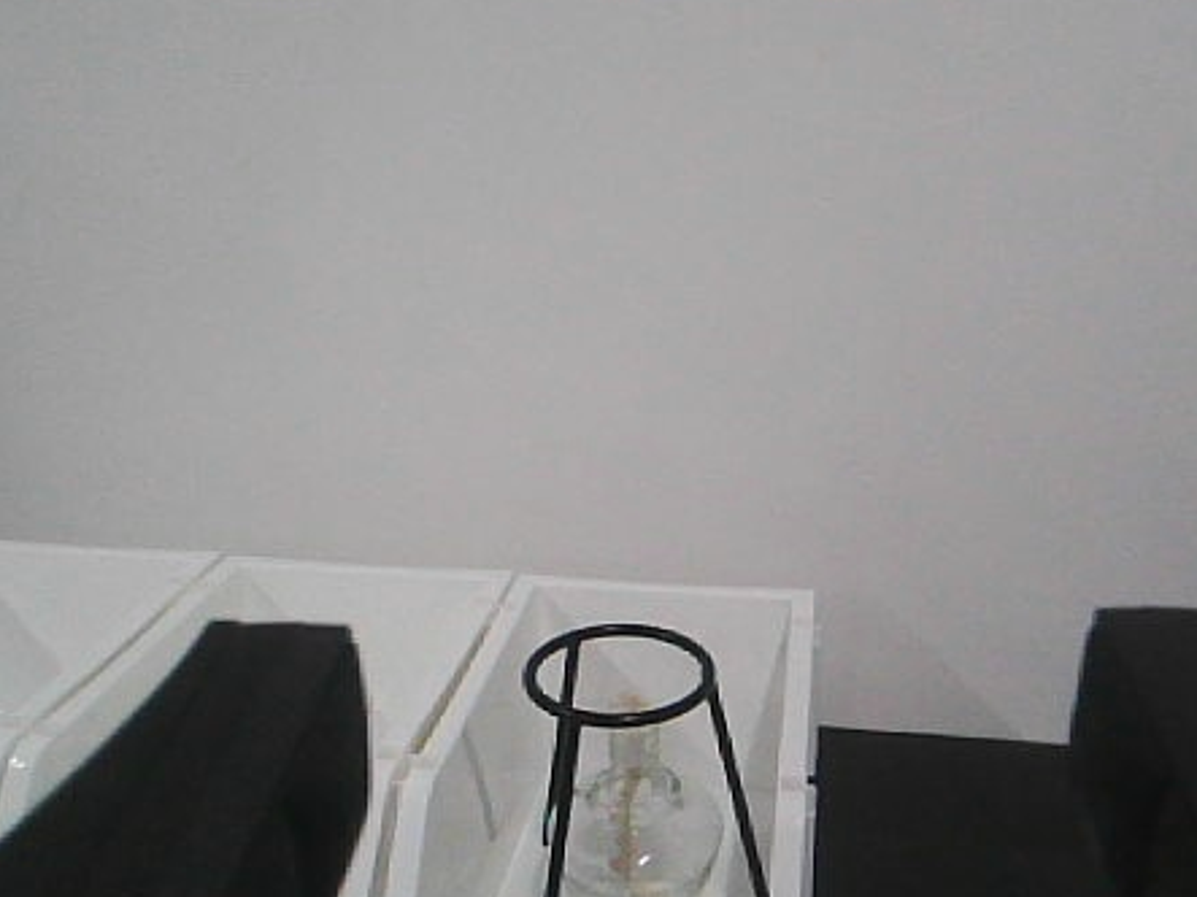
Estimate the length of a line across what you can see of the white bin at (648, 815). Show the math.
True size ≈ 15.3 cm
Edge pixels: (400, 802), (807, 824)
Apparent size = √((807 − 400)² + (824 − 802)²) = 408 px
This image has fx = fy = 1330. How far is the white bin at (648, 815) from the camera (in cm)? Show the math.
Depth = focal length × true size ÷ apparent size = 1330 × 15.3 ÷ 408 = 49.9 cm
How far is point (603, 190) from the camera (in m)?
0.70
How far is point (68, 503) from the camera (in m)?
0.78
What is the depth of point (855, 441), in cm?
72.1
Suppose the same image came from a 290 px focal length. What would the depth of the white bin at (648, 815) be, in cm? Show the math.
Depth = focal length × true size ÷ apparent size = 290 × 15.3 ÷ 408 = 10.9 cm
